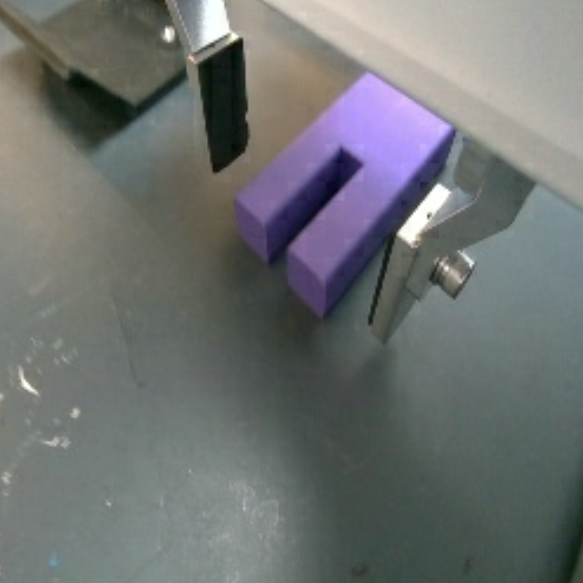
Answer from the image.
The spot at (357, 48) lies at roughly 0.08 m from the camera.
Given the spot at (553, 279) and the spot at (402, 518), the farther one from the lens is the spot at (553, 279).
The z-distance from the camera to the spot at (5, 312) is 0.16 m.
The range from the camera to the spot at (336, 338) is 0.15 m.
The depth at the spot at (534, 487) is 0.12 m.
The z-distance from the camera to the spot at (300, 121) is 0.21 m.
The segment joining the spot at (336, 338) and the spot at (300, 121) has a length of 0.11 m.
